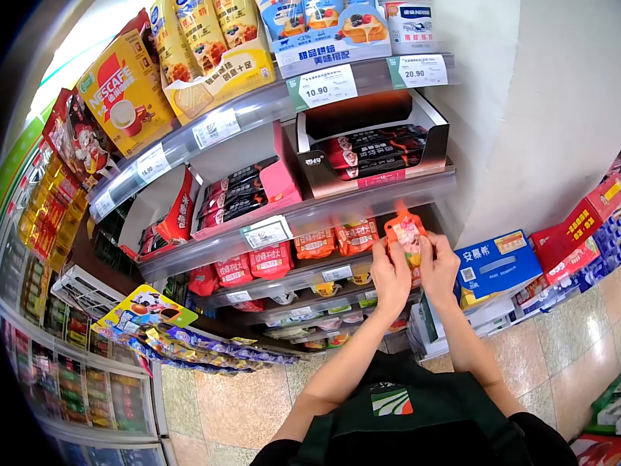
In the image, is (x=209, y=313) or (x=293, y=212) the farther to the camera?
(x=209, y=313)

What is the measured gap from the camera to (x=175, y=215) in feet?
1.12

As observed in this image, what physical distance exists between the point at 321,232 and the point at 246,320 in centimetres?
53.2

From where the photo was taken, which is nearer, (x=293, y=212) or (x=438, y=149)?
(x=438, y=149)

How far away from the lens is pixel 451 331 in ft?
1.04

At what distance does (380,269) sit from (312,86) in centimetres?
27.4

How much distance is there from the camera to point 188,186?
1.274ft

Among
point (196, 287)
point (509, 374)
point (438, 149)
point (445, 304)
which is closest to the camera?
point (438, 149)

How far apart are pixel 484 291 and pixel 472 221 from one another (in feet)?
0.54

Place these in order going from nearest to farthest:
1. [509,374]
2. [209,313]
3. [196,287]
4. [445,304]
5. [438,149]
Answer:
[438,149] < [445,304] < [196,287] < [209,313] < [509,374]

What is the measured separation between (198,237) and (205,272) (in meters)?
0.22

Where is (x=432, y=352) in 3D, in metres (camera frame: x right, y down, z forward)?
(0.414, 0.427, 0.686)

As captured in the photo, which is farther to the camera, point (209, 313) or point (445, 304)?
point (209, 313)

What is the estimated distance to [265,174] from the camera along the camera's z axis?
27.4cm

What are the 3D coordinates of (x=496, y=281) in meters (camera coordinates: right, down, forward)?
(0.406, 0.108, 0.403)

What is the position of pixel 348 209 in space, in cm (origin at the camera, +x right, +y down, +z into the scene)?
(7.2, -4.4, 44.9)

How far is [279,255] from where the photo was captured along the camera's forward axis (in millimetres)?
478

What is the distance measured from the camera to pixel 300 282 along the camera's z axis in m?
0.55

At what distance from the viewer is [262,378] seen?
4.495 ft

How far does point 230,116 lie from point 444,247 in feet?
1.14

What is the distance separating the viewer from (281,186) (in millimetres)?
299

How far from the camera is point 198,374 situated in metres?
1.49

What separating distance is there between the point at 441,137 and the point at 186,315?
0.53m
